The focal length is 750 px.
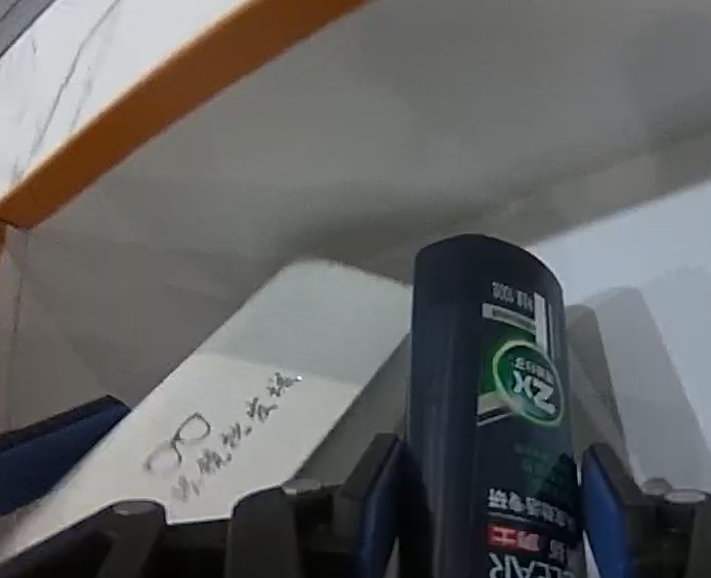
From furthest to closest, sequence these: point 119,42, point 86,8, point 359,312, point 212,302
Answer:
point 86,8, point 119,42, point 212,302, point 359,312

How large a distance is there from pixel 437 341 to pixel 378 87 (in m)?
0.072

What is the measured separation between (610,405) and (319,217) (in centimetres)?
10.7

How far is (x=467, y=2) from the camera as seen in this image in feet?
0.513

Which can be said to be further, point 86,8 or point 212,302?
point 86,8

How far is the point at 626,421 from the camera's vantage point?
0.197 m

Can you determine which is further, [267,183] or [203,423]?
[267,183]

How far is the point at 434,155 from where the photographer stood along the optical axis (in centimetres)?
21.5

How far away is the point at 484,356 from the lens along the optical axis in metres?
0.141

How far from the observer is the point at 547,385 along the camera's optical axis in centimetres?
14.0

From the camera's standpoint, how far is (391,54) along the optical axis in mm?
173

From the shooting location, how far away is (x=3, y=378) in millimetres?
213

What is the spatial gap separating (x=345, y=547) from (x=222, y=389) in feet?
0.345

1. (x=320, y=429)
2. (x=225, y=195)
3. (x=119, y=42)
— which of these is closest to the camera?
(x=320, y=429)

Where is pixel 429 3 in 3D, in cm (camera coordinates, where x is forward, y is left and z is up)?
(15.7, -1.5, 6.1)

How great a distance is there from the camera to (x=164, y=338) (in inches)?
10.57

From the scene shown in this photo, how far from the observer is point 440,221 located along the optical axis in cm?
25.3

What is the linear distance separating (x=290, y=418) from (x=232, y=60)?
85 mm

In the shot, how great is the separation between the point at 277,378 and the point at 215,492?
34mm

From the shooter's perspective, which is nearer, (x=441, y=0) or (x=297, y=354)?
(x=441, y=0)

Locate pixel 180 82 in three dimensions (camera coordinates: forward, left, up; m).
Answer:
(0.178, 0.043, 0.049)

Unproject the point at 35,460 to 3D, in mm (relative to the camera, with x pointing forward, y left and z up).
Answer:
(178, 82, -42)

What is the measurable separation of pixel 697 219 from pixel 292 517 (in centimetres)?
15.6
